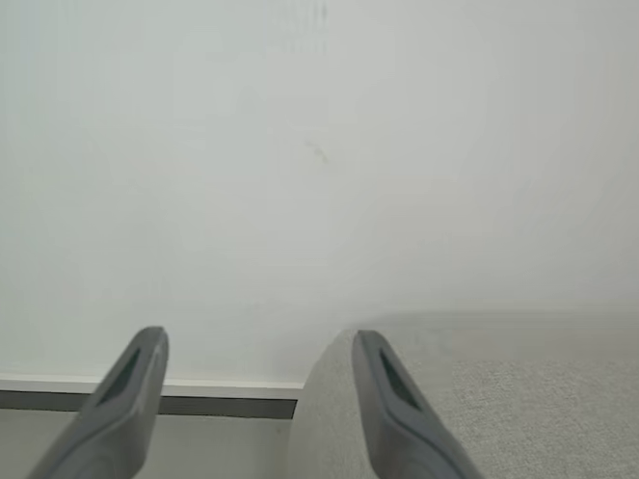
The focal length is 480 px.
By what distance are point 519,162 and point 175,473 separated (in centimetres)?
63.3

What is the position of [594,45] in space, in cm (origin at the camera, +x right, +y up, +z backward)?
(31.5, 22.2, -60.8)

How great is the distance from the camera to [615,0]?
23.41 inches

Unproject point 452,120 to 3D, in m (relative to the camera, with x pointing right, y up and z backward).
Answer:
(0.159, 0.142, -0.622)

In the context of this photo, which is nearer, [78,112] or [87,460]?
[87,460]

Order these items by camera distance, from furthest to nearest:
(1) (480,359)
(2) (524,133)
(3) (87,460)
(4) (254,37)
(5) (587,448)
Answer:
(2) (524,133)
(4) (254,37)
(1) (480,359)
(5) (587,448)
(3) (87,460)

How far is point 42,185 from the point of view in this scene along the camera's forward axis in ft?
1.927

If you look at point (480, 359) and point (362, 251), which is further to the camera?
point (362, 251)

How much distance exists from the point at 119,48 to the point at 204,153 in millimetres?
149

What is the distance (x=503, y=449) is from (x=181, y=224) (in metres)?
0.482

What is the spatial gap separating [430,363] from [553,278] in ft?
1.435

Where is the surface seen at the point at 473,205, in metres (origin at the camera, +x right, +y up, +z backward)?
(0.201, 0.042, -0.663)

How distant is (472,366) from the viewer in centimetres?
35.3

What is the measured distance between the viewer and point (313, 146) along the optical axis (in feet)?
2.012

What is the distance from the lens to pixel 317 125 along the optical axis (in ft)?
1.985

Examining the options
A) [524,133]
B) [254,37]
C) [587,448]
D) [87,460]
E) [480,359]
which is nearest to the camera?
[87,460]

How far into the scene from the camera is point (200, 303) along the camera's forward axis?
2.192 feet

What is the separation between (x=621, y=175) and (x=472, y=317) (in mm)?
380

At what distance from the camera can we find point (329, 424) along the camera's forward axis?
35.5 centimetres

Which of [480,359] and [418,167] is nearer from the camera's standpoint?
[480,359]

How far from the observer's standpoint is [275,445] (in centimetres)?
69.9

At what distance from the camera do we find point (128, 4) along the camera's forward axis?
21.19 inches

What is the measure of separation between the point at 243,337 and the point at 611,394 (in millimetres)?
492
